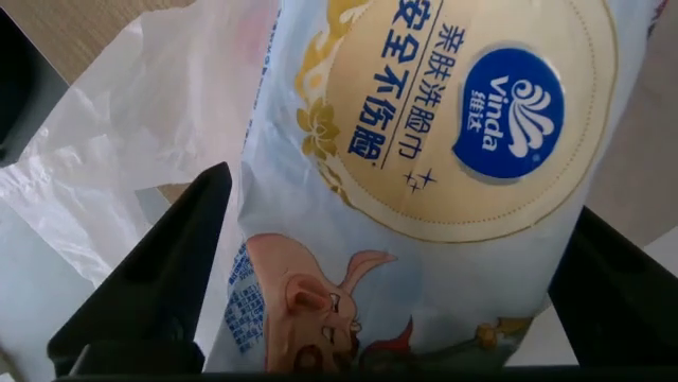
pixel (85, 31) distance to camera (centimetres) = 21.2
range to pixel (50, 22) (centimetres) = 21.9
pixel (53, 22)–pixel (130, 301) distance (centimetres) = 24.2
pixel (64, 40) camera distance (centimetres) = 21.7
